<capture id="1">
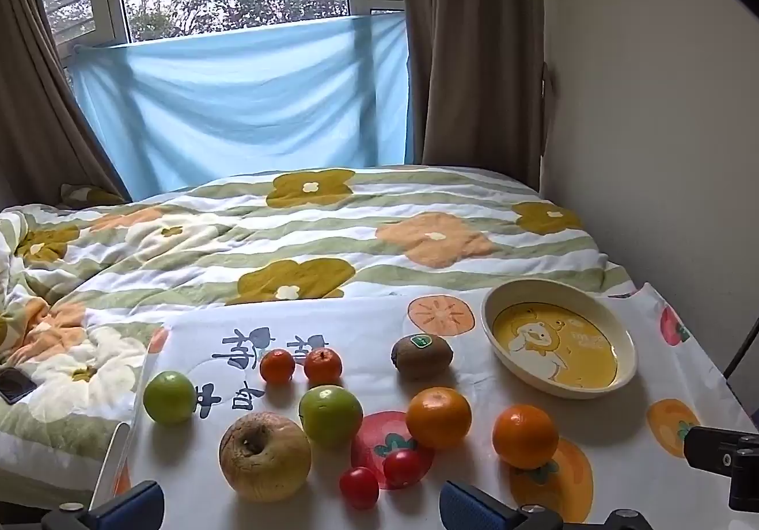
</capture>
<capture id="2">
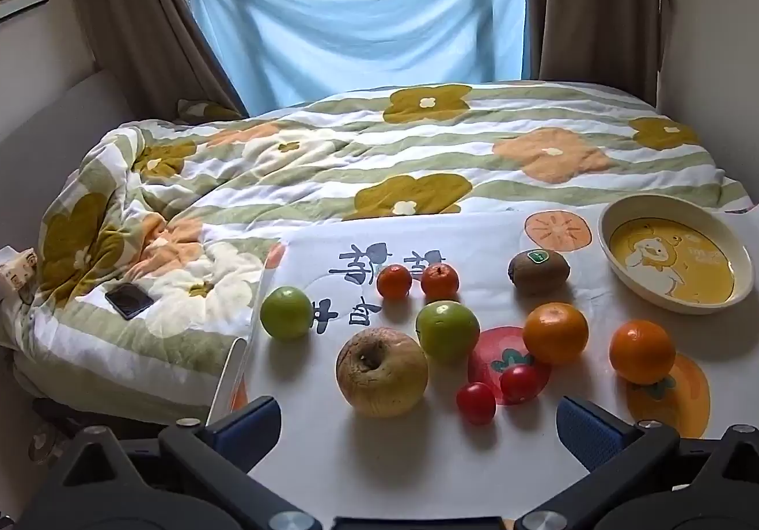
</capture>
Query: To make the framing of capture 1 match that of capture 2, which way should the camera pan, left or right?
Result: Left.
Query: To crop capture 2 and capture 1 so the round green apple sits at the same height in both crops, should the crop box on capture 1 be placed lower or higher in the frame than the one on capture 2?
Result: Lower.
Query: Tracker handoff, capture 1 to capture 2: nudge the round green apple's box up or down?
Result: Up.
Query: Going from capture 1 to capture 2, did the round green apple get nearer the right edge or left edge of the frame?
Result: Right edge.
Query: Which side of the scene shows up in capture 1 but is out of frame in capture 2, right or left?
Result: Right.
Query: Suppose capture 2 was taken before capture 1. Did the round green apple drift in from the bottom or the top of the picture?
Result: The top.
